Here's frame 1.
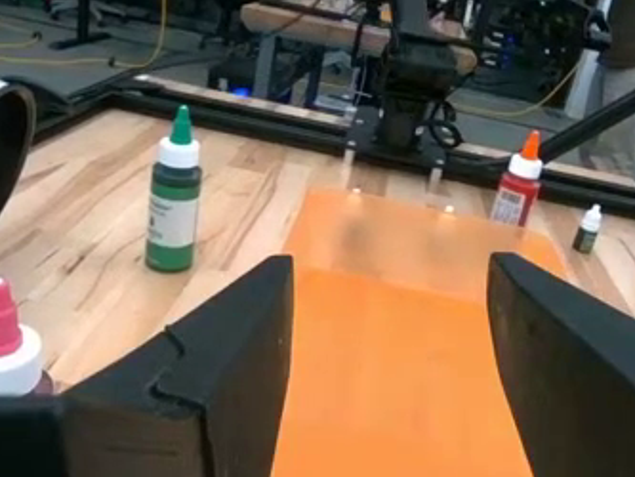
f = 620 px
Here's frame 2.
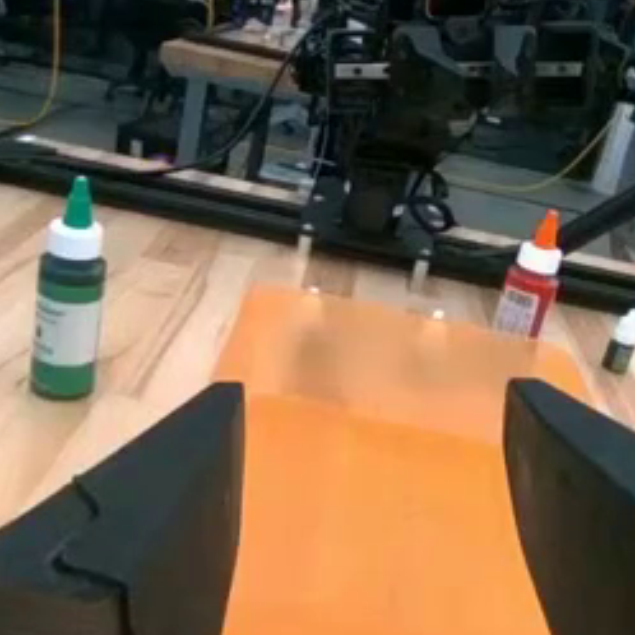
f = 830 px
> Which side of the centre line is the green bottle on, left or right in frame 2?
left
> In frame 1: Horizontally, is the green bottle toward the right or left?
left
